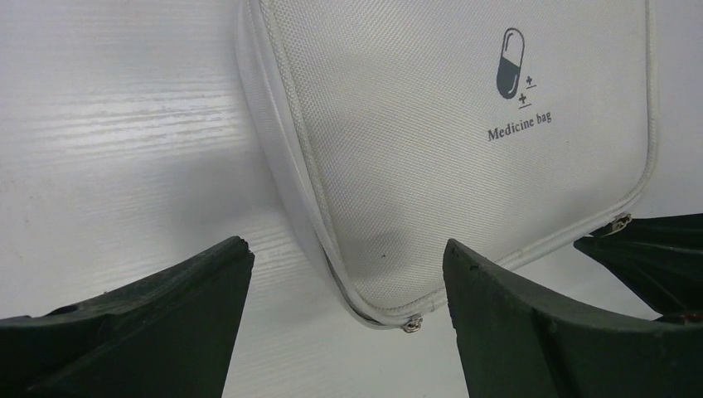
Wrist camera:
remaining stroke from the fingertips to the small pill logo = 0.11 meters
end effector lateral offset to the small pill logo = 0.09 meters right
